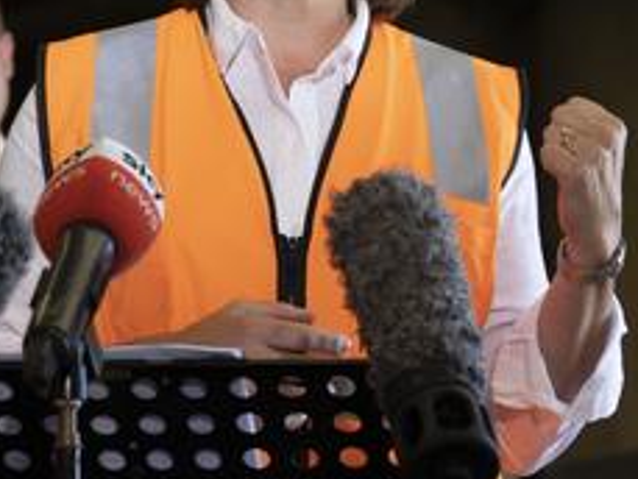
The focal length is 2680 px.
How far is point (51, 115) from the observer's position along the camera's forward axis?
8.42ft

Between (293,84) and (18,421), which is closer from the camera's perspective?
(18,421)

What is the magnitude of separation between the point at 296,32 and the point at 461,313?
0.83 metres

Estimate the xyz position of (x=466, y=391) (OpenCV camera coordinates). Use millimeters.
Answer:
(100, 103, 1816)

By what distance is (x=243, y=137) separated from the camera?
258cm

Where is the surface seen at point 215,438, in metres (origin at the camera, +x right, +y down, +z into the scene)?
(-0.08, 0.15, 2.05)

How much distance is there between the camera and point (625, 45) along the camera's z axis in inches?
515

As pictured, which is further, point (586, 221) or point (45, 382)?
point (586, 221)

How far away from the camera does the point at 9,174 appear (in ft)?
8.49

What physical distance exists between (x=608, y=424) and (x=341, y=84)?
435 inches

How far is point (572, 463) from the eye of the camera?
22.3 feet

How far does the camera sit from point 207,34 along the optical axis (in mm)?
2679

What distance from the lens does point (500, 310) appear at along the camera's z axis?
2.62 m

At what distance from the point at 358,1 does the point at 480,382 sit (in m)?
0.94

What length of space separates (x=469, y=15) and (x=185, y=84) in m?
10.7

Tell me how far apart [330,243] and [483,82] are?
26.3 inches

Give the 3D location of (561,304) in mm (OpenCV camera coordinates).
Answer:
(221, 60, 2449)

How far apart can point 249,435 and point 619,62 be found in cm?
1123

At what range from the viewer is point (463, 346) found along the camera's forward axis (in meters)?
1.87

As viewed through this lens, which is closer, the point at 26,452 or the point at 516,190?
the point at 26,452

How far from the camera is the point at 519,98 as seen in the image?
2.67m
